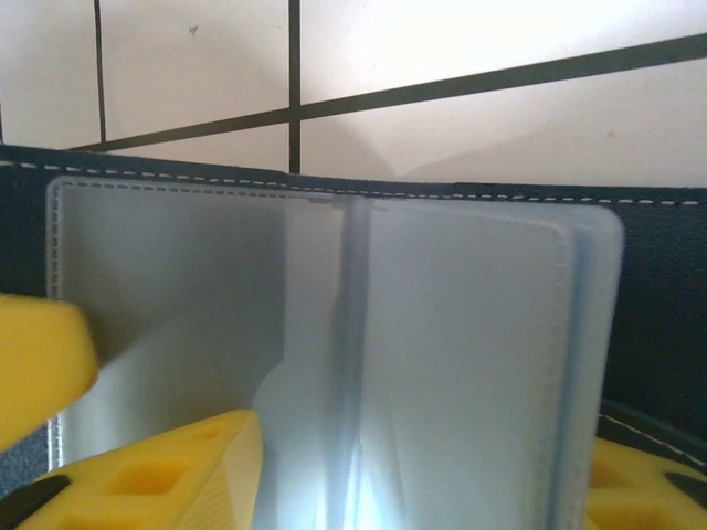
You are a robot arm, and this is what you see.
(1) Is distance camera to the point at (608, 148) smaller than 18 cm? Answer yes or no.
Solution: Yes.
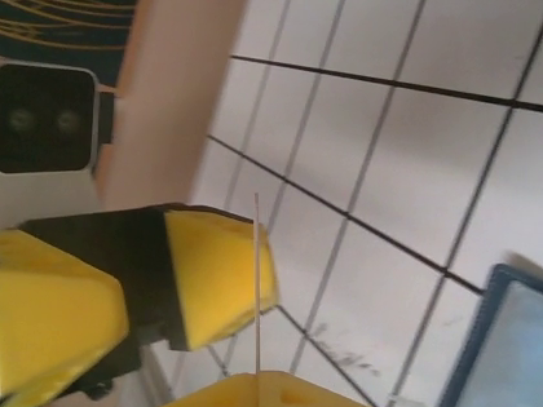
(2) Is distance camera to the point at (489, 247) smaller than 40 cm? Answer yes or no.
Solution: Yes.
